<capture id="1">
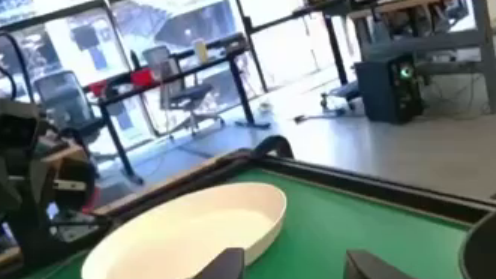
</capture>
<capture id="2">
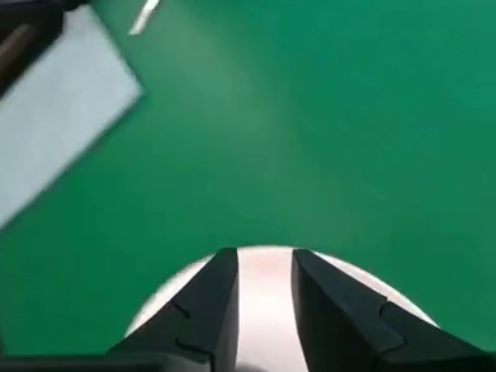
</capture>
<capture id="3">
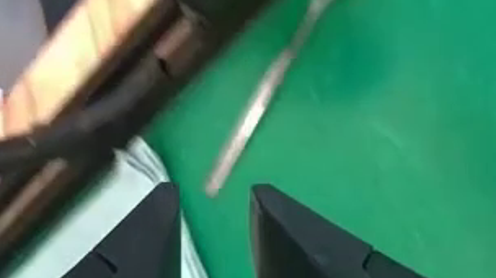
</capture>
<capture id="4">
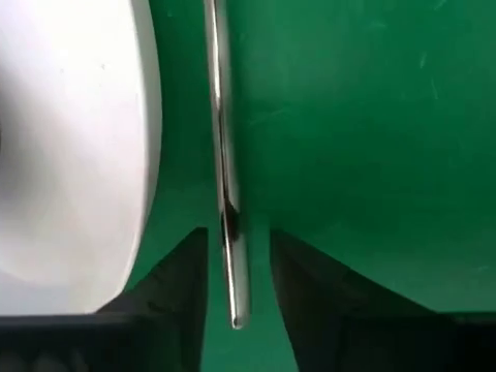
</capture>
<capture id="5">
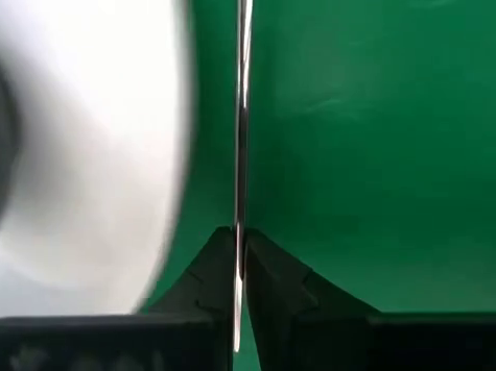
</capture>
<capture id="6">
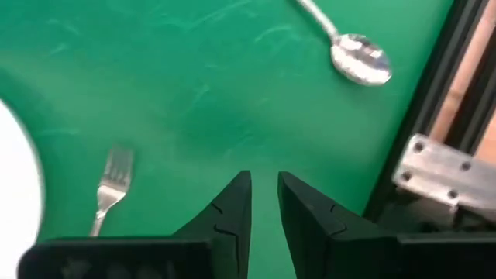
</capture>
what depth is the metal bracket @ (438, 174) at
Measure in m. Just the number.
0.25

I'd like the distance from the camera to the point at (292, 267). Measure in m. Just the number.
0.28

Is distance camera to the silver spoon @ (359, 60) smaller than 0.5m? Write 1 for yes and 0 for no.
1

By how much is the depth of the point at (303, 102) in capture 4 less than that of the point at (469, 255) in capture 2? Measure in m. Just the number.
0.15

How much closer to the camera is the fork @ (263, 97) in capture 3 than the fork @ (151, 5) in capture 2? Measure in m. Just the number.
0.06

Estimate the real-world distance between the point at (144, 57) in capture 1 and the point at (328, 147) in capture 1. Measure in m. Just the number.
2.21

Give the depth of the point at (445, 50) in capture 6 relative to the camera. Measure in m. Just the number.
0.25

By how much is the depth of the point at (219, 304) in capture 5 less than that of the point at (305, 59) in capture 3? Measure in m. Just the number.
0.24

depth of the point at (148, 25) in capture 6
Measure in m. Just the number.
0.23

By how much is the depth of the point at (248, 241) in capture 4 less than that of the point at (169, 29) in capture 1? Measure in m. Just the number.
5.03

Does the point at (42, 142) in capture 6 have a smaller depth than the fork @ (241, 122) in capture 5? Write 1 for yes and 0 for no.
0

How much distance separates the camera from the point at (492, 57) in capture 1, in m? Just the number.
3.01

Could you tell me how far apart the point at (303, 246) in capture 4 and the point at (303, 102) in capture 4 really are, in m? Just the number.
0.04

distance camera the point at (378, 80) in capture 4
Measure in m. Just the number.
0.09

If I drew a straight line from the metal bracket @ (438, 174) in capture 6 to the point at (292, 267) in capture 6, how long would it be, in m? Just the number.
0.18

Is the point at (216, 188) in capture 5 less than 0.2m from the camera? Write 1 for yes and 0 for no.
1

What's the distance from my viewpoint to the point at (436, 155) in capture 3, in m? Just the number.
0.24

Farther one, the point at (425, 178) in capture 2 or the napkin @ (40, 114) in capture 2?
napkin @ (40, 114) in capture 2

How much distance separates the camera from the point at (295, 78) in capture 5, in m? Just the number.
0.09

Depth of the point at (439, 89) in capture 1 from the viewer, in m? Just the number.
3.68

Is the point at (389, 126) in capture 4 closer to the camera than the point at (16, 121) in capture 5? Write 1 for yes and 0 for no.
1

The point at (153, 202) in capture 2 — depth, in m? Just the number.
0.34

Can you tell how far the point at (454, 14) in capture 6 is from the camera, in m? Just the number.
0.25

